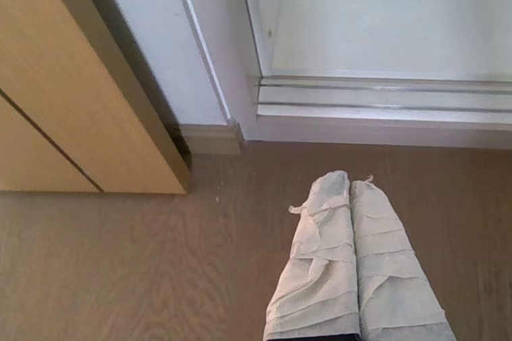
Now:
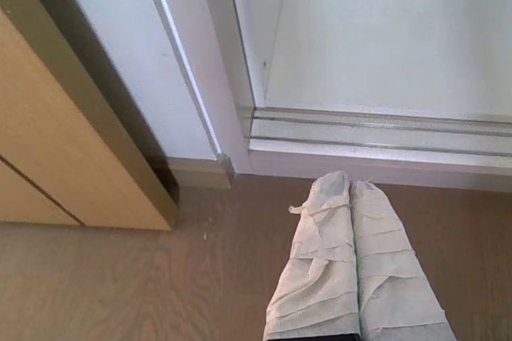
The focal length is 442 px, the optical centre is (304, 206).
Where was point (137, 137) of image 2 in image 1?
[152, 103]
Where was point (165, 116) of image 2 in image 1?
[178, 78]
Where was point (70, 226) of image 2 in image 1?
[90, 193]
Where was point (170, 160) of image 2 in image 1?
[182, 126]
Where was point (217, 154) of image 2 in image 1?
[227, 120]
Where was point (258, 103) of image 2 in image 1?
[265, 72]
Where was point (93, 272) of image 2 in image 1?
[112, 234]
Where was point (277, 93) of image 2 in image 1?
[281, 61]
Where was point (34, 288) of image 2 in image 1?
[58, 251]
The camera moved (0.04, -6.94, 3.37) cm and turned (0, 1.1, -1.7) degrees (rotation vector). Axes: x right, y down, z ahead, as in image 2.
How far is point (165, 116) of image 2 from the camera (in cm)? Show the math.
In image 1: (178, 78)
Lens distortion: small
Without the rotation = (178, 78) rotated by (0, -1.1, 1.7) degrees = (173, 73)
Shift in y = 73 − 116 = -43 px
Pixels from centre = 73 − 206 = -133 px
Depth = (focal length × move down − pixels from centre × move ahead) ÷ shift = (442 × (-6.94) − (-133) × 3.37) ÷ (-43) = (-3067.48 − (-448.21)) ÷ (-43) = -2619.27 ÷ (-43) = 60.9 cm
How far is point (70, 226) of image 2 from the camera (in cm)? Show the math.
In image 1: (90, 193)
Lens distortion: small
Without the rotation = (90, 193) rotated by (0, -1.1, 1.7) degrees = (80, 186)
Shift in y = 186 − 226 = -40 px
Pixels from centre = 186 − 206 = -20 px
Depth = (focal length × move down − pixels from centre × move ahead) ÷ shift = (442 × (-6.94) − (-20) × 3.37) ÷ (-40) = (-3067.48 − (-67.4)) ÷ (-40) = -3000.08 ÷ (-40) = 75.0 cm
